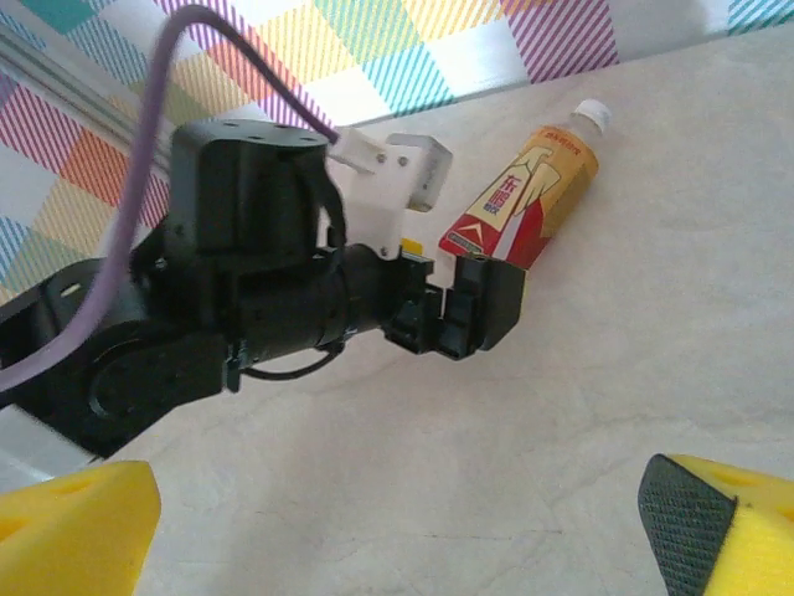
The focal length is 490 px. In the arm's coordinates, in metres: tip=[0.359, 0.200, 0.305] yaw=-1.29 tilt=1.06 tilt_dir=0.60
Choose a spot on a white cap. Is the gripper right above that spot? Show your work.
White cap: at (594, 117)
Spot straight below the gripper: (616, 547)
Error right in the picture ≈ 0.060 m (as if seen from straight overhead; perspective puts the point's pixel left of the landing spot)
Error up in the picture ≈ 0.315 m
Picture right, in the arm's axes = (cos(yaw), sin(yaw)) = (cos(-1.29), sin(-1.29)) = (0.277, -0.961)
Picture up, in the arm's axes = (-sin(yaw), cos(yaw)) = (0.961, 0.277)
Move = error right × picture right + error up × picture up = 0.060 × (0.277, -0.961) + 0.315 × (0.961, 0.277) = (0.319, 0.030) m
Target = tip + move = (0.359, 0.200) + (0.319, 0.030) = (0.678, 0.230) m
Length of the move = √(0.319² + 0.030²) = 0.320 m
Lined up (within 0.02 m)? 0.320 ≥ 0.02, so no
